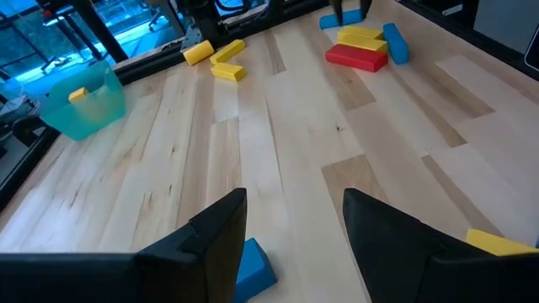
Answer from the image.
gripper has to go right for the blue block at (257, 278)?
No
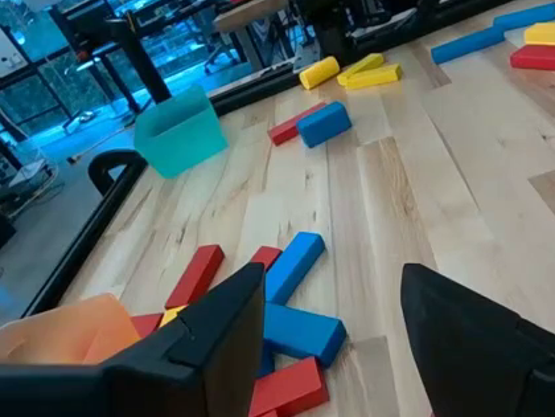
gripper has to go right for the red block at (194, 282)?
No
